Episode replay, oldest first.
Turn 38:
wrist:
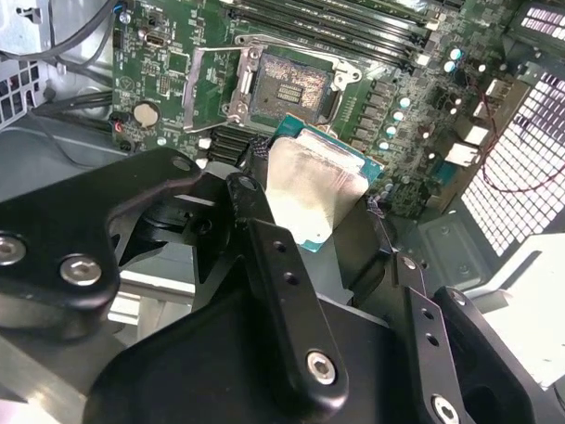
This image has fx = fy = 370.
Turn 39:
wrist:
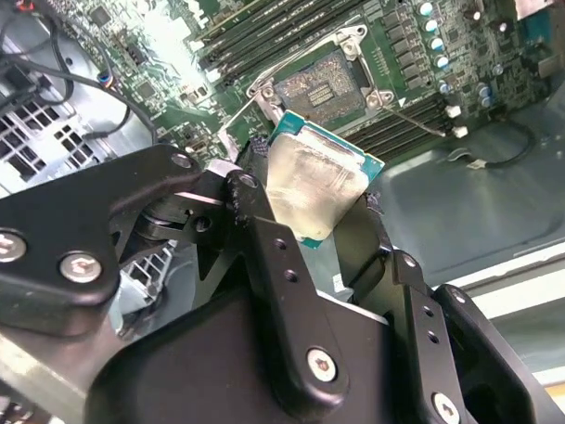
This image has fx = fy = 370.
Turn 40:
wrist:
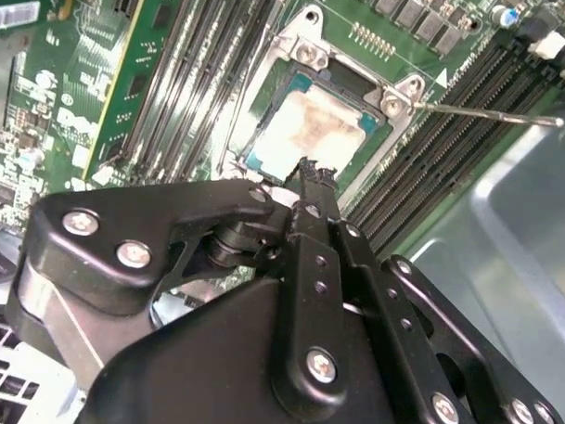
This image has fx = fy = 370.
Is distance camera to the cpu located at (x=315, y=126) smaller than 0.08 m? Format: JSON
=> {"value": false}
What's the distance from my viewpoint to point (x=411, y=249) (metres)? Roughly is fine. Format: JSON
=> {"value_m": 0.22}
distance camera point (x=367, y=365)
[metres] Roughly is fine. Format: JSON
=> {"value_m": 0.08}
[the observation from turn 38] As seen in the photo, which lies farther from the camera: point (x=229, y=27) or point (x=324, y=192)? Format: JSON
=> {"value": "point (x=229, y=27)"}
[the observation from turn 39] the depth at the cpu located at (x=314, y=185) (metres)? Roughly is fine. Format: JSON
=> {"value_m": 0.15}
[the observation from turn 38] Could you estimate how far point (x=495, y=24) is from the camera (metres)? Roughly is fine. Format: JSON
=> {"value_m": 0.27}
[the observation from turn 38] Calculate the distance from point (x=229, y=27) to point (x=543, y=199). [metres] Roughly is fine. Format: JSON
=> {"value_m": 0.25}
